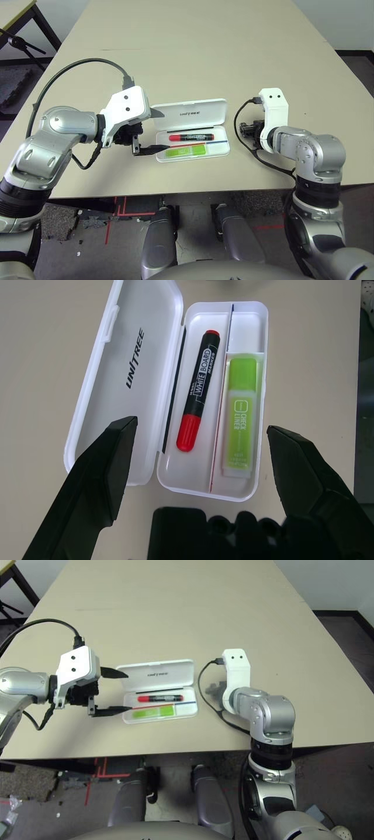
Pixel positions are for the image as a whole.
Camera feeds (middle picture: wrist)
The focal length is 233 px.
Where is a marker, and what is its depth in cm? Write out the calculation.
Position in the image: (198, 396)
Edges: (183, 451), (213, 330)
Apparent size = √((213 - 183)² + (451 - 330)²) = 125 px
Physical size ≈ 12.6 cm
Depth = focal length · physical size / apparent size = 233 · 12.6 / 125 = 23.5 cm
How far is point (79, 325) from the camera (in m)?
0.296
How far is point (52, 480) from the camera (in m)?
0.234
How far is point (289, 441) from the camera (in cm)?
10.0
